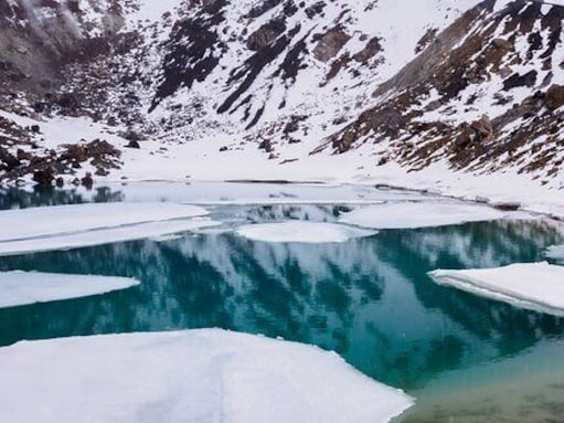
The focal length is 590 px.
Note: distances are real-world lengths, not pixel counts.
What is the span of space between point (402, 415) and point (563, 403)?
2931mm

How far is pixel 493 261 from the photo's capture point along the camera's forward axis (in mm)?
22227

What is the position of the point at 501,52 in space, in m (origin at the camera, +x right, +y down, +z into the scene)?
(27.79, -20.16, 71.16)

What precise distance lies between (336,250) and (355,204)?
17563 millimetres

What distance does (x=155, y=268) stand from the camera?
23.3 m

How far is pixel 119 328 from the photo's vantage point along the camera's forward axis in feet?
51.0

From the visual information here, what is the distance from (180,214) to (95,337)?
22494mm

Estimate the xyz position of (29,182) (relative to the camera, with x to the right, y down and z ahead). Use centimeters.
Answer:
(-2667, -314, 6629)

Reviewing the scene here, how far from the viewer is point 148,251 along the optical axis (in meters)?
26.7

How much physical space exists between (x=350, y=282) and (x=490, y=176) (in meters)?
28.0

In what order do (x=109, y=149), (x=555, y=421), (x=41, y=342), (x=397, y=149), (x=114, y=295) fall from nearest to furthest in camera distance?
(x=555, y=421)
(x=41, y=342)
(x=114, y=295)
(x=397, y=149)
(x=109, y=149)

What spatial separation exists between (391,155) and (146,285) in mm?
49672

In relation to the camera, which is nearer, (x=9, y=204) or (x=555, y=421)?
(x=555, y=421)

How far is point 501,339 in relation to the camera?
1377cm

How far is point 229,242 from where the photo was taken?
92.1ft

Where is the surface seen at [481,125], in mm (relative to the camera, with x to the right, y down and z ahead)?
(19068, -8222, 54104)

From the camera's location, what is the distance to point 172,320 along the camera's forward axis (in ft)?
53.4

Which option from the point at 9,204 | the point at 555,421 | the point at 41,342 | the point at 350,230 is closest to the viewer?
the point at 555,421

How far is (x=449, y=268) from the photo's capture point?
2156 cm

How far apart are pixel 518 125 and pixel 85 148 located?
5362 cm

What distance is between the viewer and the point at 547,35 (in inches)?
2687

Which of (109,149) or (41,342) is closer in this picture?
(41,342)

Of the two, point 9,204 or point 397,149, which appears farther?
point 397,149
